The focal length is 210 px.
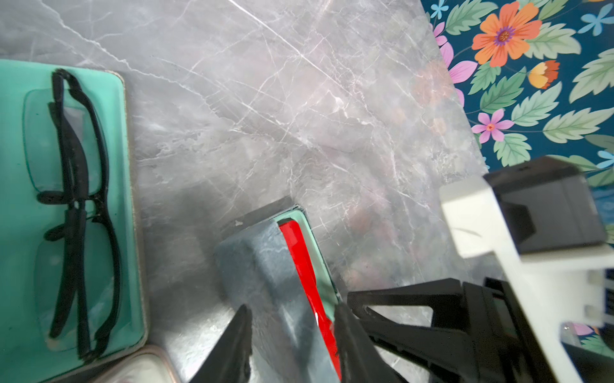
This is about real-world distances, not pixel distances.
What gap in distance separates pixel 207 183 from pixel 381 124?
0.227 metres

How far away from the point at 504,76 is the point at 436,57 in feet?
0.439

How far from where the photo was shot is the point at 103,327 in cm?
11.7

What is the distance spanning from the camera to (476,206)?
3.48 inches

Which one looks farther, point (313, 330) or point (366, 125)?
point (366, 125)

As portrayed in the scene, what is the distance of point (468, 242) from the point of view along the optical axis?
0.092 metres

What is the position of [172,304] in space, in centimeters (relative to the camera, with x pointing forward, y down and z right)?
(14.4, 7.1, -8.4)

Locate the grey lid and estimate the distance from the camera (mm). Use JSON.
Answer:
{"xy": [265, 264], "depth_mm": 99}

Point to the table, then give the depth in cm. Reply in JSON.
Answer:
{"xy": [299, 99], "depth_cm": 22.8}

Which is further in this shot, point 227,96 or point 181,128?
point 227,96

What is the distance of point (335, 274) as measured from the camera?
204mm

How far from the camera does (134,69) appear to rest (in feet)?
0.535

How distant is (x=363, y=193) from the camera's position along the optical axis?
0.242m

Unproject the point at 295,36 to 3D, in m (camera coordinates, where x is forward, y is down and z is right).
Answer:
(0.244, -0.167, -0.003)

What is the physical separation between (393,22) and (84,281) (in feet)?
1.539

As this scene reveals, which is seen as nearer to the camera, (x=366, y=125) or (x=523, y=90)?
(x=366, y=125)

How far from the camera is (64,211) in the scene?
125mm

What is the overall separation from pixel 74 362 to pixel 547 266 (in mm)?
219

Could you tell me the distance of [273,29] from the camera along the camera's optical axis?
23.2 cm
